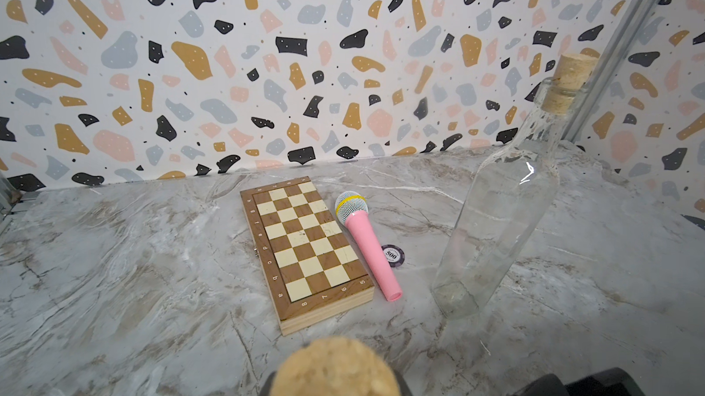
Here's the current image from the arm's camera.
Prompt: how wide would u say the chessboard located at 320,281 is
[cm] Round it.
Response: ~12 centimetres.

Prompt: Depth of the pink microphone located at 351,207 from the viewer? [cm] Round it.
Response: ~44 centimetres.

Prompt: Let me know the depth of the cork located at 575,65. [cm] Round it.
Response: ~20 centimetres.

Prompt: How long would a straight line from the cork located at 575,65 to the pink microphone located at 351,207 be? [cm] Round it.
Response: ~29 centimetres.

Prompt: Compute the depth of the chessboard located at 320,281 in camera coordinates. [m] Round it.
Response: ~0.36 metres.

